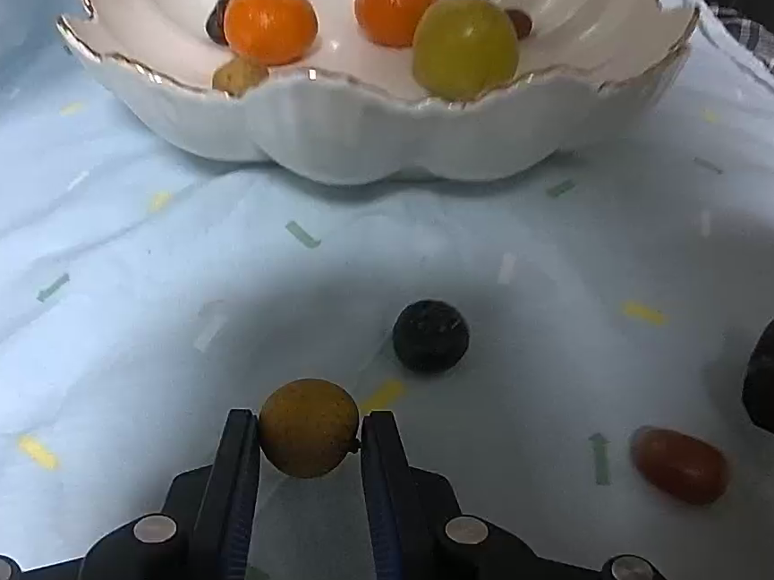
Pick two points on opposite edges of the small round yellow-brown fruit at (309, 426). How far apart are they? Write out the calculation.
Physical span ≈ 2.2 cm
Edges: (309, 379), (309, 478)
Apparent span = 478 − 379 = 99 px
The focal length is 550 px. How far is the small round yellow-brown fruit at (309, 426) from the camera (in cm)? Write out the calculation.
Distance from the camera = focal length × physical span / apparent span = 550 × 2.2 / 99 = 12.2 cm
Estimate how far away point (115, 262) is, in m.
0.187
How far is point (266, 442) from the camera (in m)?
0.117
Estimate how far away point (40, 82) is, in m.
0.295
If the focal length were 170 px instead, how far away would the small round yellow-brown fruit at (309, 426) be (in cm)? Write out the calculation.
Distance from the camera = focal length × physical span / apparent span = 170 × 2.2 / 99 = 3.8 cm
